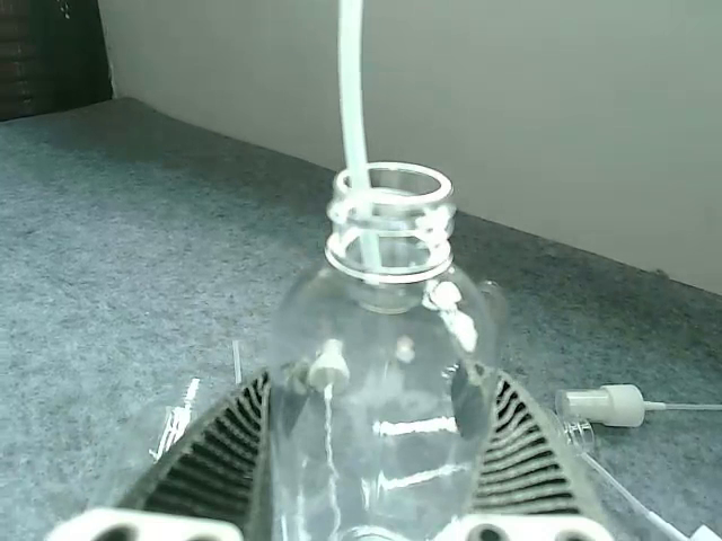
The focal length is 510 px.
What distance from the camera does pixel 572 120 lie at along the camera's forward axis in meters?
0.425

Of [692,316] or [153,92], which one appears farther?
[153,92]

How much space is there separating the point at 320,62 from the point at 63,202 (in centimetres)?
28.0

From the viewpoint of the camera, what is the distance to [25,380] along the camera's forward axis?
0.277 meters

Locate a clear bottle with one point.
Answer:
(384, 361)

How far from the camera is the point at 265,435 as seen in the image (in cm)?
9.9

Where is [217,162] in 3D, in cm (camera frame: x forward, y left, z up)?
(56.8, 17.5, 12.1)

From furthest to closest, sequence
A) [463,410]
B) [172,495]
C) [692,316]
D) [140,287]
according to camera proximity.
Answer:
[692,316] → [140,287] → [463,410] → [172,495]

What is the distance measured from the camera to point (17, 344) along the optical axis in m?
0.300

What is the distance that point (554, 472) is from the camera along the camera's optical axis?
8.4 centimetres

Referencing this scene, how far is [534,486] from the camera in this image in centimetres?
8.4

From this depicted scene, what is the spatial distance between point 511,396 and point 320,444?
0.040m

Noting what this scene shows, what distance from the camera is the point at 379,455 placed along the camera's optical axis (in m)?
0.102

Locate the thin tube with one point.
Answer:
(352,102)

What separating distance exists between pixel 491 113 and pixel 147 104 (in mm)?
491

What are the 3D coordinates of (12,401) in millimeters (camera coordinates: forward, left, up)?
(264, 188, -68)

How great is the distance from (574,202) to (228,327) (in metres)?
0.315

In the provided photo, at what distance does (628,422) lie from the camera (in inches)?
11.00

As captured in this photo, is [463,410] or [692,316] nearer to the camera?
[463,410]
